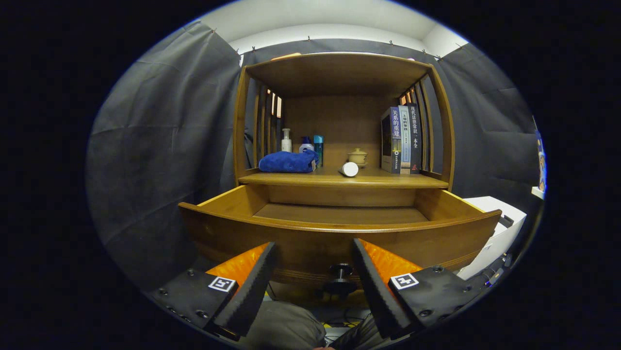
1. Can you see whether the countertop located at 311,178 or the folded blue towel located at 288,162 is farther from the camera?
The folded blue towel
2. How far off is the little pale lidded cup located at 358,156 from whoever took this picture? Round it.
0.58 m
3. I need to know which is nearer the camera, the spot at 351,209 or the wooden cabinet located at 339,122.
The spot at 351,209
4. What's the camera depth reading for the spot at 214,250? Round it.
0.19 m
